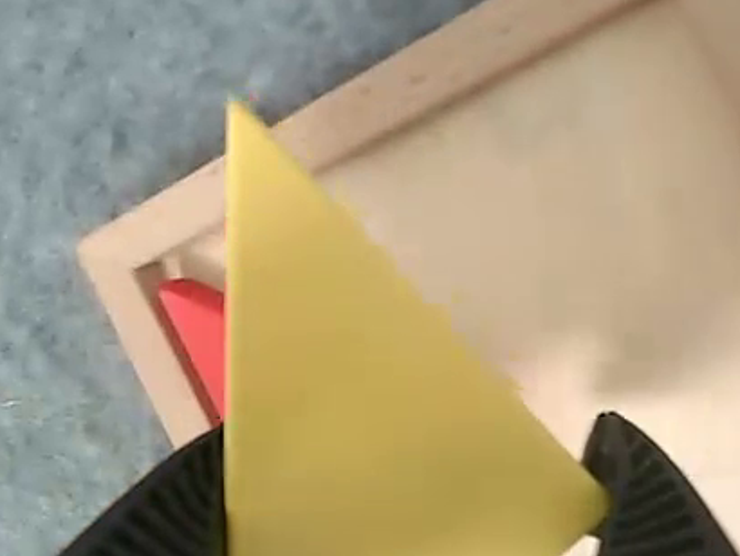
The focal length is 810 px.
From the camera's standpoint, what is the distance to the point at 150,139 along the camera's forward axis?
0.518 ft

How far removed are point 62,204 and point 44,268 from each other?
15 millimetres

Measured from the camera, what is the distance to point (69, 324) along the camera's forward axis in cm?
17.4

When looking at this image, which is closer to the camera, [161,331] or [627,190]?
[627,190]

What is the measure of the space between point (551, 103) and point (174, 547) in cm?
8.6

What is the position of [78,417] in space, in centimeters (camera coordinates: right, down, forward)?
(-6.4, 3.1, 17.8)

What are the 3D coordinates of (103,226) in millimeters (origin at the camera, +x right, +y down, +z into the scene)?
(-54, -10, 166)

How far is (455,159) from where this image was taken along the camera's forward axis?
13.7 centimetres

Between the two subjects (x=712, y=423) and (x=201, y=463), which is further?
(x=712, y=423)

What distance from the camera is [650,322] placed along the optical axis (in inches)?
5.10

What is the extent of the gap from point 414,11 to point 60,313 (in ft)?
0.319

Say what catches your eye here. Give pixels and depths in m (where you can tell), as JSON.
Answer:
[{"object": "yellow triangle", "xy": [345, 412]}, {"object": "square wooden tray", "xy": [473, 60], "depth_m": 0.125}]

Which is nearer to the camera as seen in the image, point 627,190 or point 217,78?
point 627,190

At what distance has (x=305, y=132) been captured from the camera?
13.7cm

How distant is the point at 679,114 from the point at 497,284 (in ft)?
0.126

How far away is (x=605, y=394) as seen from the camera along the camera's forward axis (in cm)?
13.3

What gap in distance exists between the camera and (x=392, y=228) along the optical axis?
14.3 cm

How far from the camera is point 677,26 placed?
0.121m
